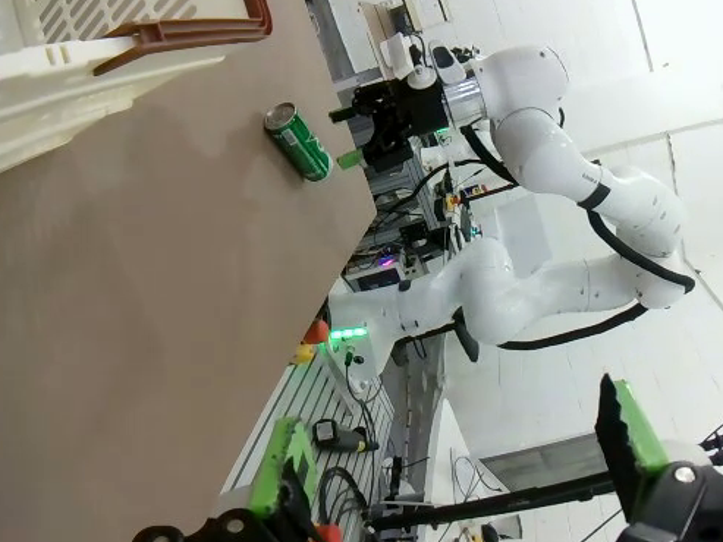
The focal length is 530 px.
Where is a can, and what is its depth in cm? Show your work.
Pixel: (299, 141)
Endpoints: (283, 154), (313, 133)
Size in pixels = √((313 − 283)² + (154 − 133)²) = 37 px
Real size ≈ 5.5 cm
Distance = focal length × real size ÷ size in pixels = 530 × 5.5 ÷ 37 = 78.8 cm
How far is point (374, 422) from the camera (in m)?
1.188
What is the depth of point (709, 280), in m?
4.118
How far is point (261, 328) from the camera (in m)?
0.598
